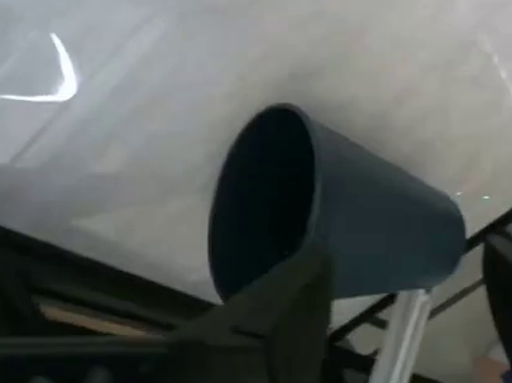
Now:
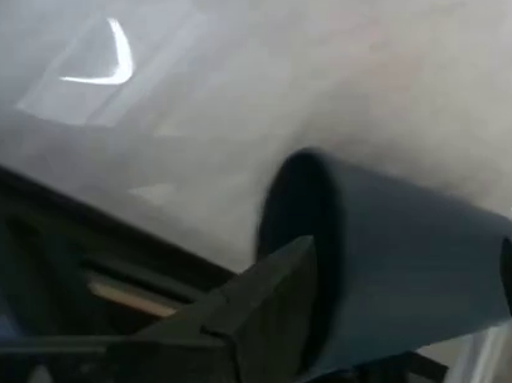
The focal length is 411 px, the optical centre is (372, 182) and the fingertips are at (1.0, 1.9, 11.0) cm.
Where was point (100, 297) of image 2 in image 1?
[50, 319]
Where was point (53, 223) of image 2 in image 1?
[1, 253]
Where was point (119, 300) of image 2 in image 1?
[69, 320]
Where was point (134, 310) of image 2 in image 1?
[85, 328]
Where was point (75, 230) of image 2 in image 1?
[22, 260]
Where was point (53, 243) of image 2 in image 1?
[2, 272]
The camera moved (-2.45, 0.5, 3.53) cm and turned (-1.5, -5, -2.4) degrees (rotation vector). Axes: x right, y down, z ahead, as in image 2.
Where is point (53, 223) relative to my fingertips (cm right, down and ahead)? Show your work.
Match in image 1: (1, 253)
Lens distortion: small
Corrected for the turn = (1, 253) rotated by (1.5, 5, 2.4) degrees = (60, 224)
Shift in x = 60 − 53 = 7 px, too small to triangulate
Depth by eye ≈ 17.3 cm
Right of the camera ≈ -13.6 cm
Down from the camera ≈ 1.7 cm
From the fingertips = (right, down, depth) − fingertips = (-13.6, 1.7, 17.3) − (1.0, 1.9, 11.0) = (-14.6, -0.2, 6.3) cm
Would the fingertips close on that exact spot? no
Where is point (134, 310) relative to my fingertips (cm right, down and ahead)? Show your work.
Match in image 1: (85, 328)
Lens distortion: small, but the shift is too small to rely on once the turn is undone
Depth by eye ≈ 21.0 cm
Right of the camera ≈ -12.3 cm
Down from the camera ≈ 6.6 cm
From the fingertips = (right, down, depth) − fingertips = (-12.3, 6.6, 21.0) − (1.0, 1.9, 11.0) = (-13.3, 4.7, 10.0) cm
Would the fingertips close on that exact spot? no
